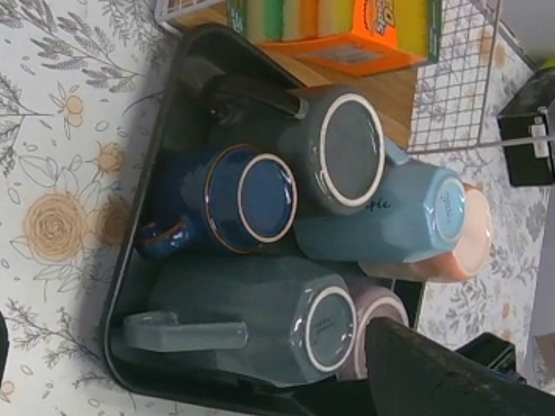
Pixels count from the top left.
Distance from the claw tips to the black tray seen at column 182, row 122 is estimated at 27.7 cm.
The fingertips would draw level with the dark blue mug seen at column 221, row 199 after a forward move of 15.7 cm.
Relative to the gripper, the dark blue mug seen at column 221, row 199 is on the right.
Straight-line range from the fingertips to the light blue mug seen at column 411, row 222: 30.9 cm.
